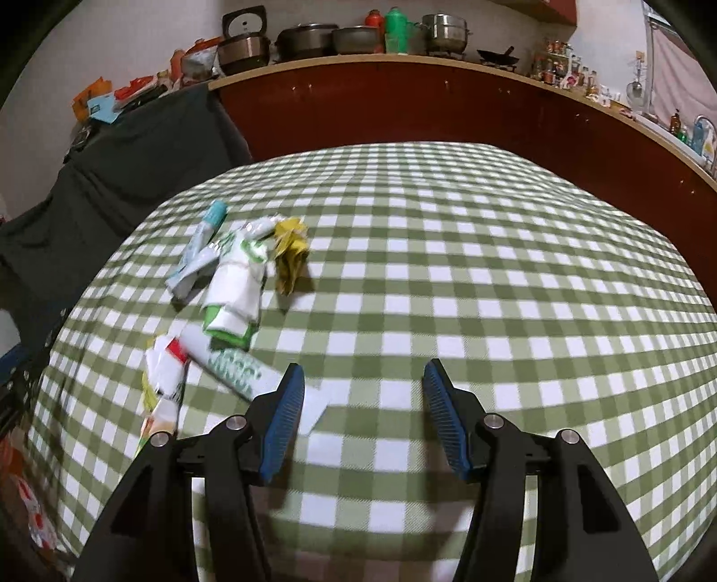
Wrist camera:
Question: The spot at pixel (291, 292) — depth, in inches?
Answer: 6.6

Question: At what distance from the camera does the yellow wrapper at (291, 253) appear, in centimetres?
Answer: 15.0

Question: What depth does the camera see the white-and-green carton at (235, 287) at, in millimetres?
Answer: 142

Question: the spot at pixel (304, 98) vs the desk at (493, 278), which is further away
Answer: spot at pixel (304, 98)

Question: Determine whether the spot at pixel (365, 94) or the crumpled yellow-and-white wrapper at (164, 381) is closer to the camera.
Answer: crumpled yellow-and-white wrapper at (164, 381)

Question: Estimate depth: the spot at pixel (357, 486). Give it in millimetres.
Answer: 96

